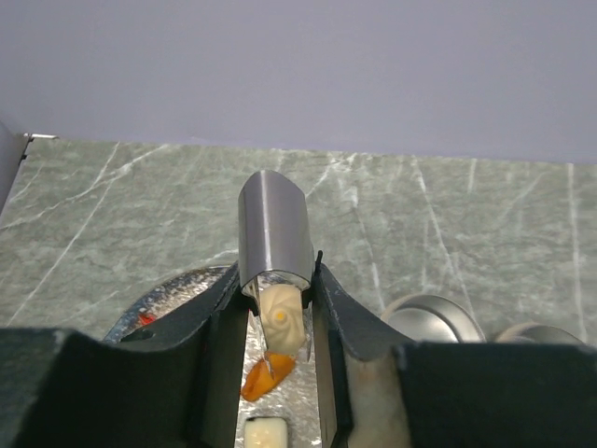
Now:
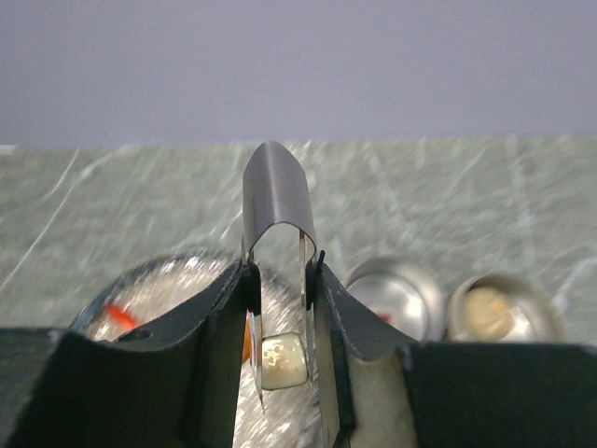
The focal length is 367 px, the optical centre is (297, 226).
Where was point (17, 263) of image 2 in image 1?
[54, 262]
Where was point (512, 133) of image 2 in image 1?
[571, 162]
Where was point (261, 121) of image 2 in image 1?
[307, 131]
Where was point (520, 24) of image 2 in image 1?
out of view
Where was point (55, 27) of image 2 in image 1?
[106, 25]
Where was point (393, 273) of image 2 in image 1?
[433, 311]
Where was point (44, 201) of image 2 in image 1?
[82, 197]
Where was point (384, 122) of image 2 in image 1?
[436, 141]
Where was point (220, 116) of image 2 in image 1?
[265, 122]
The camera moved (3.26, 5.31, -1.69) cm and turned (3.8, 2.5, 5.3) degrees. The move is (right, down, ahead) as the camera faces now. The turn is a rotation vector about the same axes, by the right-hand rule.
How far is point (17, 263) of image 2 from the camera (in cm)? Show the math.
Same point in image 1: (54, 262)
Lens distortion: small
Without the rotation = (54, 262) rotated by (-3.8, -2.5, -5.3) degrees = (33, 312)
Disparity in y = 312 - 263 = 49 px
Pixels from centre = 312 - 226 = 86 px
Depth = (focal length × move down - pixels from centre × move ahead) / disparity = (367 × 5.31 - 86 × (-1.69)) / 49 = (1948.77 - (-145.34)) / 49 = 2094.11 / 49 = 42.7 cm
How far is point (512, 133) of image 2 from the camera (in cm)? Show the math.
Same point in image 1: (571, 162)
Lens distortion: small
Without the rotation = (571, 162) rotated by (-3.8, -2.5, -5.3) degrees = (538, 165)
Disparity in y = 165 - 133 = 32 px
Pixels from centre = 165 - 226 = -61 px
Depth = (focal length × move down - pixels from centre × move ahead) / disparity = (367 × 5.31 - (-61) × (-1.69)) / 32 = (1948.77 - 103.09) / 32 = 1845.68 / 32 = 57.7 cm
